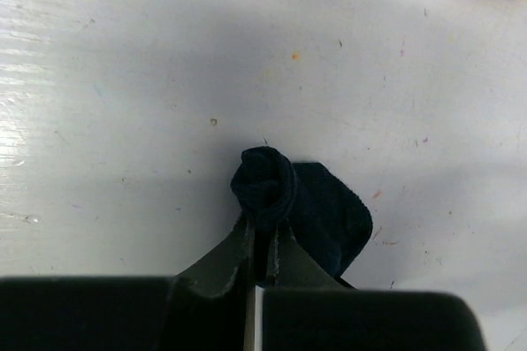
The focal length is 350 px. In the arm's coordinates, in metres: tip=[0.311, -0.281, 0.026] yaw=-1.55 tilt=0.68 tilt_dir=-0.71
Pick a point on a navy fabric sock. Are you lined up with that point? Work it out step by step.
Navy fabric sock: at (276, 189)
Going straight down, the gripper lands at: (252, 203)
Offset right in the picture ~ -0.001 m
Offset up in the picture ~ 0.017 m
Picture right, in the arm's axes = (cos(yaw), sin(yaw)) = (cos(-1.55), sin(-1.55)) = (0.021, -1.000)
Picture up, in the arm's axes = (-sin(yaw), cos(yaw)) = (1.000, 0.021)
Move = offset right * picture right + offset up * picture up = -0.001 * (0.021, -1.000) + 0.017 * (1.000, 0.021) = (0.017, 0.001) m
Goal = tip + move = (0.311, -0.281) + (0.017, 0.001) = (0.328, -0.280) m
Length of the move = sqrt(0.017**2 + 0.001**2) = 0.017 m
Lined up (within 0.02 m)? 0.017 < 0.02, so yes
